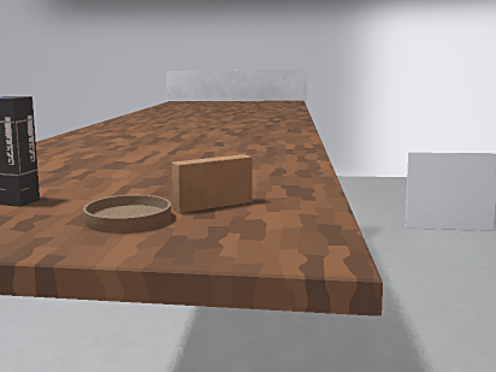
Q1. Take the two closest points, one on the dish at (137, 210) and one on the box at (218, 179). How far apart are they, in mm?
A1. approx. 10 mm

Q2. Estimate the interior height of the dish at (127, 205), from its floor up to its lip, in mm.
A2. approx. 12 mm

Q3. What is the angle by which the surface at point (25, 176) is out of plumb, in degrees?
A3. approx. 0°

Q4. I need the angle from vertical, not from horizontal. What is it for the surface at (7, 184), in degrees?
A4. approx. 0°

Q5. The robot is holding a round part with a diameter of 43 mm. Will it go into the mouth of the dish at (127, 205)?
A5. yep

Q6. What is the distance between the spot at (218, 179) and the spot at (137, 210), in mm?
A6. approx. 96 mm

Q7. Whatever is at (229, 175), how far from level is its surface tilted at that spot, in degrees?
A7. approx. 90°

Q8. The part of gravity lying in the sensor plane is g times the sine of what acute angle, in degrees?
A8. approx. 76°

